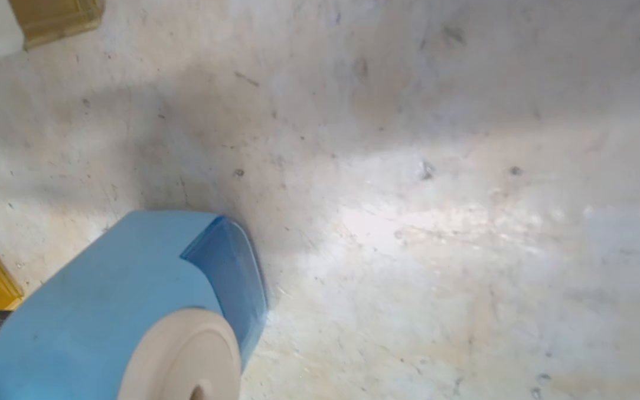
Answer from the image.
How far does the camera sit from the spot at [461, 334]? Answer: The photo places the spot at [461, 334] at a depth of 147 mm.
How far is the spot at [557, 367] away from the spot at [46, 256]? Answer: Measured point to point, the spot at [557, 367] and the spot at [46, 256] are 255 mm apart.
Estimate the true distance between the spot at [461, 334] and the spot at [559, 294]. Answer: The vector from the spot at [461, 334] to the spot at [559, 294] has a length of 32 mm.
The spot at [559, 294] is how far from the camera? Answer: The range from the camera to the spot at [559, 294] is 129 mm.
how far is it the spot at [383, 318] to the spot at [477, 387] Answer: The segment joining the spot at [383, 318] and the spot at [477, 387] has a length of 38 mm.
